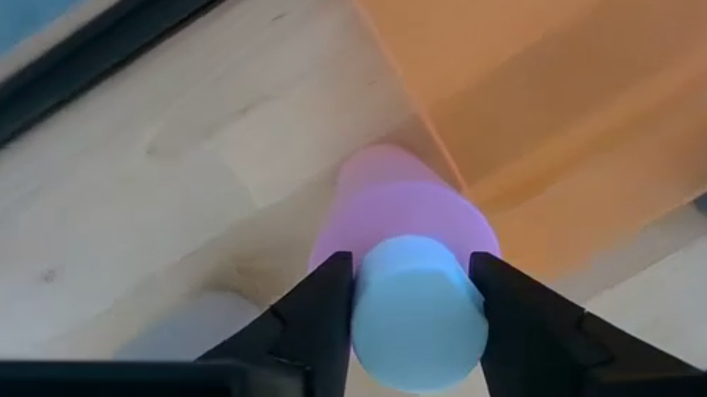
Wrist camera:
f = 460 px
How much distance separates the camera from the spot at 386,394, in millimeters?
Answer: 259
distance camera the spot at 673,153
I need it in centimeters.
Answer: 22.3
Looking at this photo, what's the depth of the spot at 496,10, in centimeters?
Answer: 21.0
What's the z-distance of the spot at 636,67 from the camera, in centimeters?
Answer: 21.4
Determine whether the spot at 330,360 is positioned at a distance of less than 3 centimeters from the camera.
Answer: no
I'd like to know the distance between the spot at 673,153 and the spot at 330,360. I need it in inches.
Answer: 8.8
